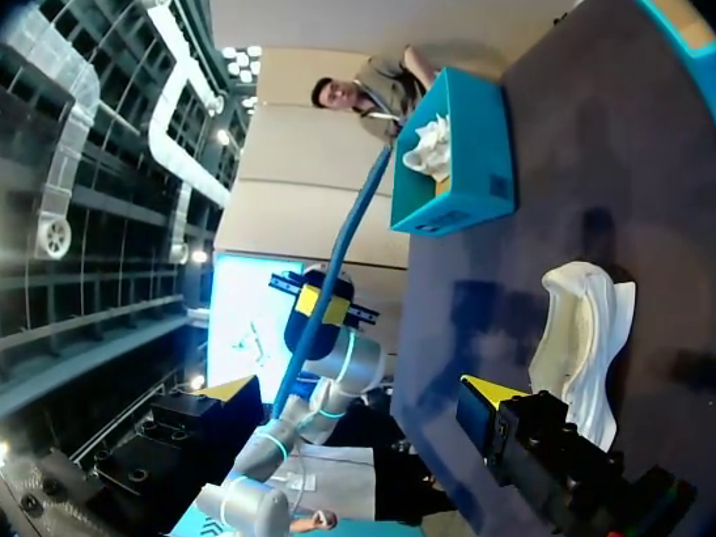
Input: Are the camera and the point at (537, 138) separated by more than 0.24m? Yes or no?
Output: yes
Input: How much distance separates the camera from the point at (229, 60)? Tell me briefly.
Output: 3.90m.
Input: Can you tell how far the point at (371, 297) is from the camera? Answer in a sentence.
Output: It's roughly 2.12m from the lens.
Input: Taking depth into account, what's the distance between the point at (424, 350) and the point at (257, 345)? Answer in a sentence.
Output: It's about 1.39m.
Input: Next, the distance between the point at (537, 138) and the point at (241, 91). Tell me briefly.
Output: Somewhere around 6.53m.
